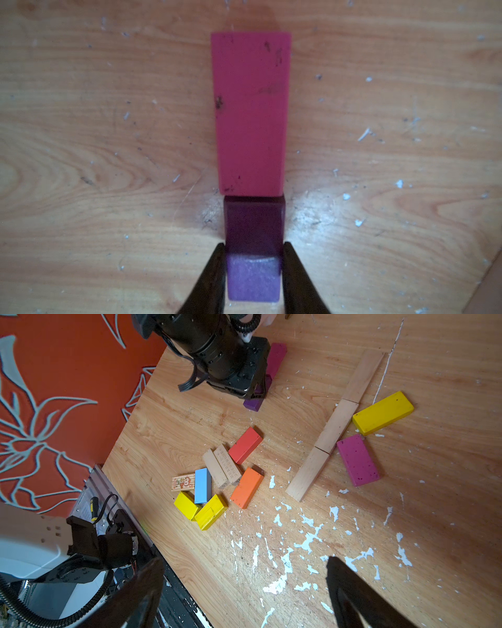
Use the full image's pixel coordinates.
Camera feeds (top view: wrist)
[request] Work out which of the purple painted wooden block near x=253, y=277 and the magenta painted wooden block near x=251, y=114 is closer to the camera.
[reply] Pretty sure it's the magenta painted wooden block.
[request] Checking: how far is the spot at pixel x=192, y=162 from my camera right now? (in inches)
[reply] 3.6 inches or so.
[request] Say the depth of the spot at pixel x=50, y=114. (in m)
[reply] 0.087 meters or so.
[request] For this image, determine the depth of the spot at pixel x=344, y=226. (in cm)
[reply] The spot at pixel x=344, y=226 sits about 9.9 centimeters away.
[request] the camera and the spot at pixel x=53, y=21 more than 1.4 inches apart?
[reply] yes
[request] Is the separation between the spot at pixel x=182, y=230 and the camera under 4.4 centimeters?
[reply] no
